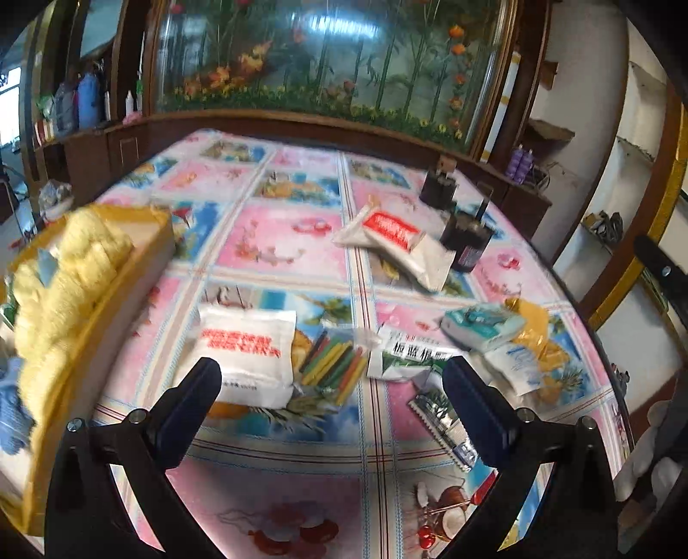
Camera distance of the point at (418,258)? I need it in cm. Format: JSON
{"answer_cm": 25.6}
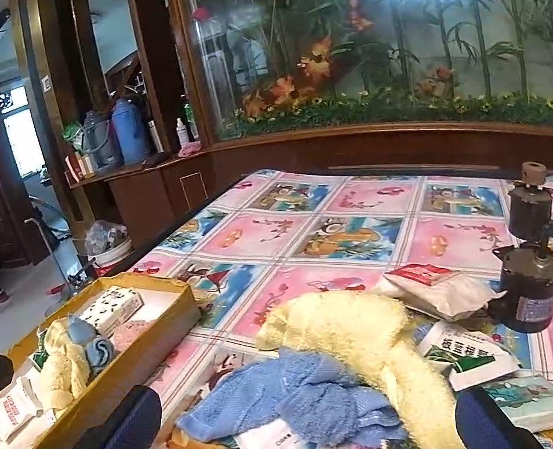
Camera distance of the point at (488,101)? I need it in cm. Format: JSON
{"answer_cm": 113.5}
